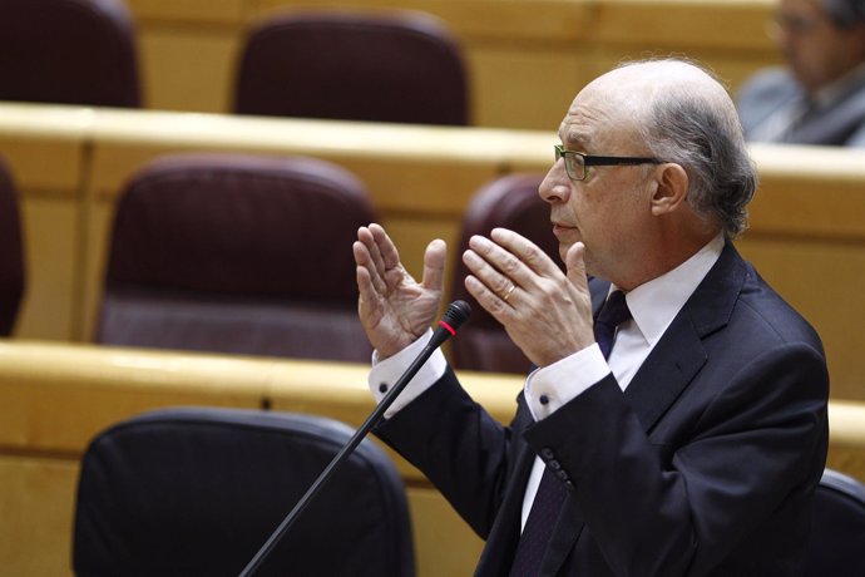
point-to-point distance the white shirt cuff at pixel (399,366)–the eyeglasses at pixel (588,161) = 1.1 ft.
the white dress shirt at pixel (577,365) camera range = 6.9 ft.
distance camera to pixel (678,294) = 7.5 ft.
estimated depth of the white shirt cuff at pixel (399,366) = 7.8 ft.
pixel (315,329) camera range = 11.5 ft.
